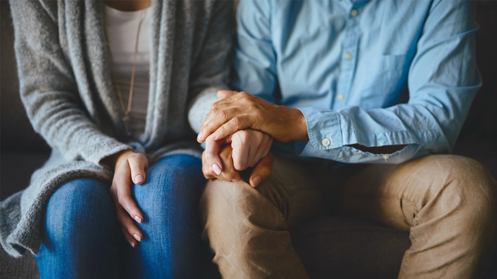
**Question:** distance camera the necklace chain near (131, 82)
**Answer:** Roughly 32.2 inches.

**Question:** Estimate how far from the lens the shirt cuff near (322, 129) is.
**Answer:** Roughly 26.1 inches.

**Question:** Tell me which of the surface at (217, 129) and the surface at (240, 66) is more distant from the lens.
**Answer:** The surface at (240, 66).

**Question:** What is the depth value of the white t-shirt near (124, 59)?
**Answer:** Roughly 31.9 inches.

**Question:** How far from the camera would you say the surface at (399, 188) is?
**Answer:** Roughly 26.9 inches.

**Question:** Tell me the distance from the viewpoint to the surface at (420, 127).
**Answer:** Roughly 26.4 inches.

